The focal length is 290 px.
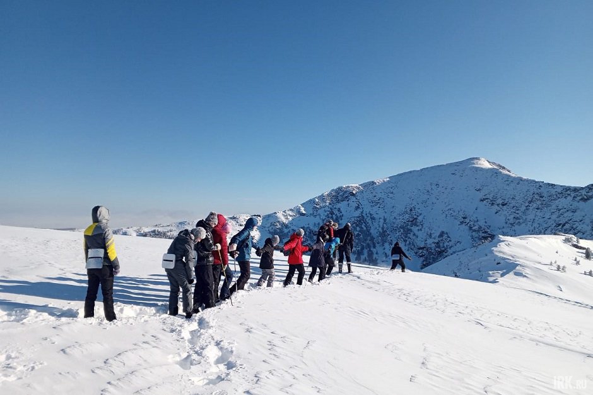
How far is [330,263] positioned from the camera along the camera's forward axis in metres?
12.2

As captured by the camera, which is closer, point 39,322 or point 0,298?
point 39,322

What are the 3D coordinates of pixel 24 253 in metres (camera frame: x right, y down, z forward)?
(-10.65, 2.20, 11.41)

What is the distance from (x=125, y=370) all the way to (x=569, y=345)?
31.2 feet

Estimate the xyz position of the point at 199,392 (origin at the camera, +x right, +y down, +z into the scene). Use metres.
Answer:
(-1.06, 2.12, 3.17)

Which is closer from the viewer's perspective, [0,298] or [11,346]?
[11,346]

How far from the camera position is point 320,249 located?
11.1 m

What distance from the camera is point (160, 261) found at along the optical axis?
561 inches

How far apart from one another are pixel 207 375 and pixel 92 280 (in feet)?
10.8

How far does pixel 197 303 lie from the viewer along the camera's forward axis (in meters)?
6.72

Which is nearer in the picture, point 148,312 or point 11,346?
point 11,346

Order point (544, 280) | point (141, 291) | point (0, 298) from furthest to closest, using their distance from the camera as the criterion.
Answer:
point (544, 280), point (141, 291), point (0, 298)

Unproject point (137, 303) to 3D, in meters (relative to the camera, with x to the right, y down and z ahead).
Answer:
(-4.05, 2.69, 7.43)

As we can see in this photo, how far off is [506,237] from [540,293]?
69.6 feet

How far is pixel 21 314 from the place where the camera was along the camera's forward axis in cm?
504

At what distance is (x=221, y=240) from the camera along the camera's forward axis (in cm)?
809

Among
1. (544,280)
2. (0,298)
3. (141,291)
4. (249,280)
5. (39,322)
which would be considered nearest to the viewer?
(39,322)

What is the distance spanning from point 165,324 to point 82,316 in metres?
1.52

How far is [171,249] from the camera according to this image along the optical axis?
21.0ft

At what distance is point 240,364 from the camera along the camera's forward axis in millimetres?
3961

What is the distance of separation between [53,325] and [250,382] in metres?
3.41

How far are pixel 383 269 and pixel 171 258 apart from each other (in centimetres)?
1414

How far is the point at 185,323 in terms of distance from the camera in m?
5.42
